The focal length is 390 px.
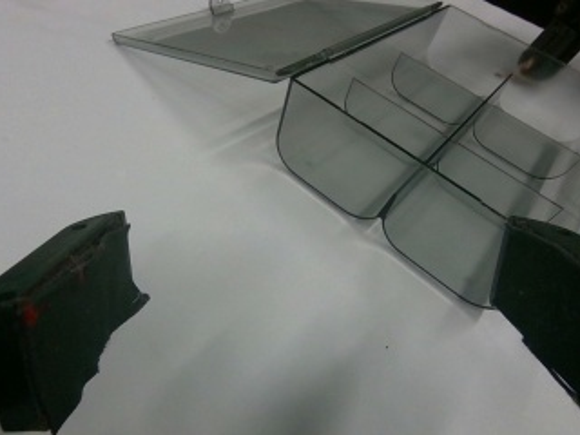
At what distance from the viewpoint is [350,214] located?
180 mm

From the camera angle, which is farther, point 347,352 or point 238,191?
point 238,191

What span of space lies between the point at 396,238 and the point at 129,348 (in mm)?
112

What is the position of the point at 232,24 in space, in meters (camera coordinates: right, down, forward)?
(-0.040, -0.136, 0.275)

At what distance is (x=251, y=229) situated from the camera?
16.2 cm

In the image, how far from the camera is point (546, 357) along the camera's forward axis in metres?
0.079

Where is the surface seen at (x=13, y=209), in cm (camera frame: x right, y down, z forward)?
(-10.3, -0.3, 14.2)

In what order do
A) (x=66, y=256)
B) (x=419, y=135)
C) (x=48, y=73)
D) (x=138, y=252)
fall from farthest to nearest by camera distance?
(x=419, y=135), (x=48, y=73), (x=138, y=252), (x=66, y=256)

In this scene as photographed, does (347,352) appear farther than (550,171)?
No

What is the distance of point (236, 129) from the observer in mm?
202

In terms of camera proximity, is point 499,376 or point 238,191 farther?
point 238,191

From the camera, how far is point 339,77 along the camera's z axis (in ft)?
0.640

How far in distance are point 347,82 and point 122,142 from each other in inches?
4.57

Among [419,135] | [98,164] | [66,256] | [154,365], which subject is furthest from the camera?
[419,135]

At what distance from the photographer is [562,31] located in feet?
0.979

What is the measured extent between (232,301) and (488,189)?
15.6 cm

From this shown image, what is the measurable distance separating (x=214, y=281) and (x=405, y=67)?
20.7 centimetres

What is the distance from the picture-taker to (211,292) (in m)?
0.140

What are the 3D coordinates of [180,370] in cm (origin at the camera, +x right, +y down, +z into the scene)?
(-3.4, 4.7, 12.0)

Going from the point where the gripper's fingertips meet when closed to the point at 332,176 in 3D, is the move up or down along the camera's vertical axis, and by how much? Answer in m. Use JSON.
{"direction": "up", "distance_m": 0.025}

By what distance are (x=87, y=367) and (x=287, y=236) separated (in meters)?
0.102

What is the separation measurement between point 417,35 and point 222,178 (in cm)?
16.6

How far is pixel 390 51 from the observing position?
0.231 meters

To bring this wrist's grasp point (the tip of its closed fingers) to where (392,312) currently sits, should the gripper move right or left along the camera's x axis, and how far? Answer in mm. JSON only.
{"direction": "right", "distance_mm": 34}

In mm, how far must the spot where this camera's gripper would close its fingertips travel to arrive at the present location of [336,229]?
62

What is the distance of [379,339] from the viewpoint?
144 millimetres

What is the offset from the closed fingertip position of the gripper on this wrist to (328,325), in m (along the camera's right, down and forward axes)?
(0.009, 0.031, 0.029)
